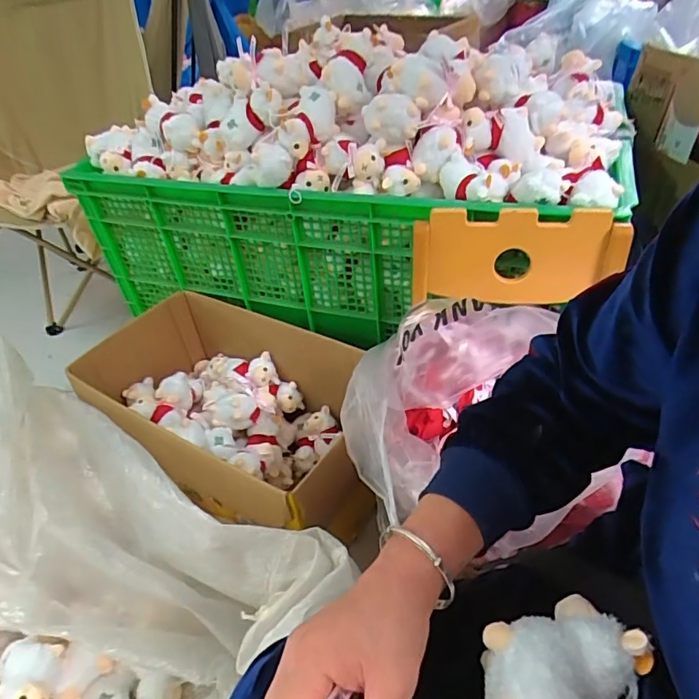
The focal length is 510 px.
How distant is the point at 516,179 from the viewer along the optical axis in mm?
733

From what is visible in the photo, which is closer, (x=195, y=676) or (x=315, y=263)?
(x=195, y=676)

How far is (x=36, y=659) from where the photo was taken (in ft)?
2.173

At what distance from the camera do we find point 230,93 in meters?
0.885

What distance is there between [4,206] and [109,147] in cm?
49.5

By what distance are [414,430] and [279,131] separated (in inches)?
19.45

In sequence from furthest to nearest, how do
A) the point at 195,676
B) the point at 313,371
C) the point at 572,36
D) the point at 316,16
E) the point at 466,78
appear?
the point at 316,16
the point at 572,36
the point at 313,371
the point at 466,78
the point at 195,676

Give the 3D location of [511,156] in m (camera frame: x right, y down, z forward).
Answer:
(0.251, -0.300, 0.787)

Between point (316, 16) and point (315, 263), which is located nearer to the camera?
point (315, 263)

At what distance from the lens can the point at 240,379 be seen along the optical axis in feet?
3.290

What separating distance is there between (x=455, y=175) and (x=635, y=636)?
2.095ft

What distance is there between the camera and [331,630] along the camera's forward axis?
0.992 feet

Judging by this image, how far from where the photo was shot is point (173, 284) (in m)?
1.071

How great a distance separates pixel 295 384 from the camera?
3.348 feet

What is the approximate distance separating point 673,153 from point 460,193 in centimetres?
49.6

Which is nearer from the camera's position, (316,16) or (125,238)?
(125,238)

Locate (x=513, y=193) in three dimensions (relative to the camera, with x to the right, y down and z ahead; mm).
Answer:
(236, -224, 730)

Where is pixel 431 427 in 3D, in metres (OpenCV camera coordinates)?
(0.116, 0.110, 0.713)

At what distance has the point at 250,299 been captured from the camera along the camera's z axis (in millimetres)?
1018

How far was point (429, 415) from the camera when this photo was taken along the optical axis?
0.714 metres

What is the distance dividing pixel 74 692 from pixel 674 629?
75.8 centimetres

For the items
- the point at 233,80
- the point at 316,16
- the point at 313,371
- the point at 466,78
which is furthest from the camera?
the point at 316,16

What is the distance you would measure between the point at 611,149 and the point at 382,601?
775 millimetres
